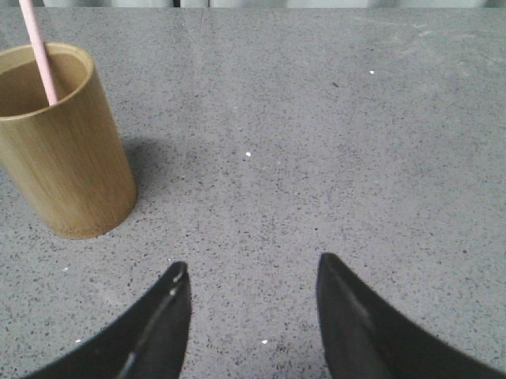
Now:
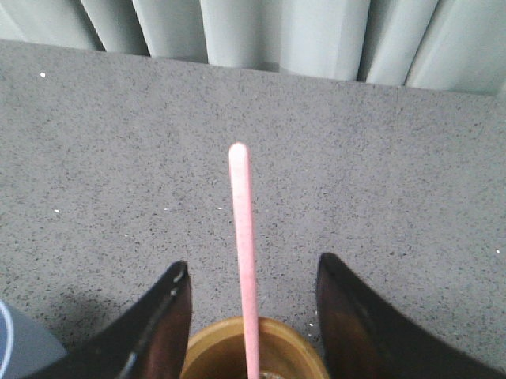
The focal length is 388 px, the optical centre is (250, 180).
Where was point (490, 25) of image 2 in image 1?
out of view
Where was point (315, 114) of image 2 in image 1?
[137, 28]
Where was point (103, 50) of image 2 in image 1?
out of view
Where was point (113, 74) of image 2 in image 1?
out of view
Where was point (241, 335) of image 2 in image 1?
[34, 65]
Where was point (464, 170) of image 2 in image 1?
[249, 47]
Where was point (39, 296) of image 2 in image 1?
out of view
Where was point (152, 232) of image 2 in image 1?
out of view
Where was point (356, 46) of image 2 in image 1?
out of view
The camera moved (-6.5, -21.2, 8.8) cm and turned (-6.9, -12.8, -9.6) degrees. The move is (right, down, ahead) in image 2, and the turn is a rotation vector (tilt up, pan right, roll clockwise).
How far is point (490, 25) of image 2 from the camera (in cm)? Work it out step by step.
In image 1: out of view, so can't triangulate
Depth ≈ 37.8 cm
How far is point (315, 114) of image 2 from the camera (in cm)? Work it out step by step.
In image 1: (137, 28)
Lens distortion: small
With the camera's turn undone = (137, 28) rotated by (6.9, 12.8, 9.6) degrees = (254, -33)
Parallax in y = -33 - 114 = -147 px
Pixels from centre = -33 - 180 = -213 px
Depth = (focal length * move down - pixels from centre * move ahead) / parallax = (388 * (-21.2) - (-213) * 8.8) / (-147) = (-8225.6 - (-1874.4)) / (-147) = -6351.2 / (-147) = 43.2 cm
